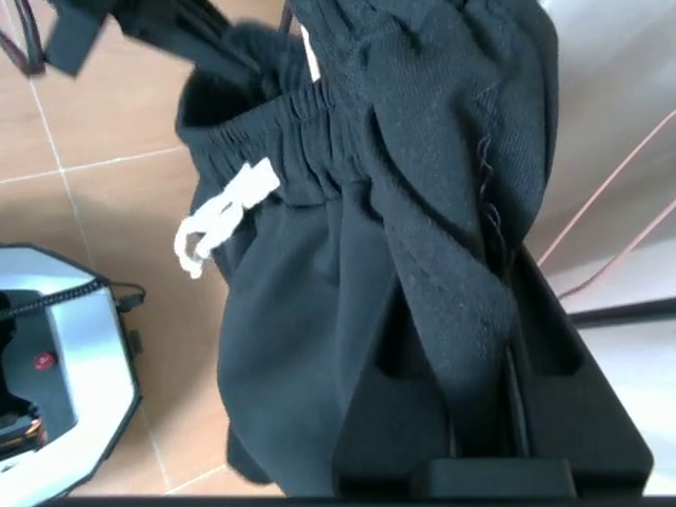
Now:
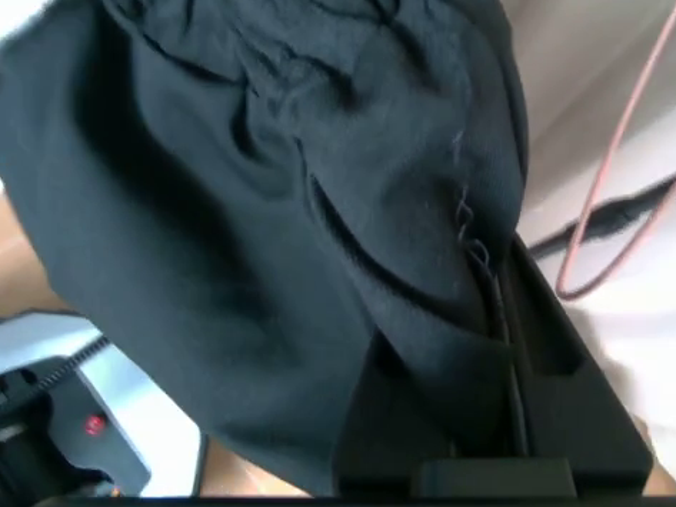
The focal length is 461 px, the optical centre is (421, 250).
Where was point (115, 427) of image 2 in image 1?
[60, 369]
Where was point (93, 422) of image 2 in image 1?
[44, 358]
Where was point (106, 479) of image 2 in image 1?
[30, 413]
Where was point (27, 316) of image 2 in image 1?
[21, 248]
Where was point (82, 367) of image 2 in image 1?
[53, 308]
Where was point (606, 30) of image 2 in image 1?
[571, 181]
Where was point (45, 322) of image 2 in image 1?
[35, 258]
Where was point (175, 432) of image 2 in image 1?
[112, 389]
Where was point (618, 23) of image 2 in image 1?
[580, 180]
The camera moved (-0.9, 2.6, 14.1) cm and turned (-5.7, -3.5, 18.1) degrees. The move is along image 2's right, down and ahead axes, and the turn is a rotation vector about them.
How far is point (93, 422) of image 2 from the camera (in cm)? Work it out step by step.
Same point in image 1: (44, 358)
Lens distortion: too large to triangulate
Depth by eye ~ 77.1 cm
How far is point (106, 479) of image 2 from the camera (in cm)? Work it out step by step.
Same point in image 1: (30, 413)
Lens distortion: too large to triangulate
Depth by eye ~ 77.8 cm
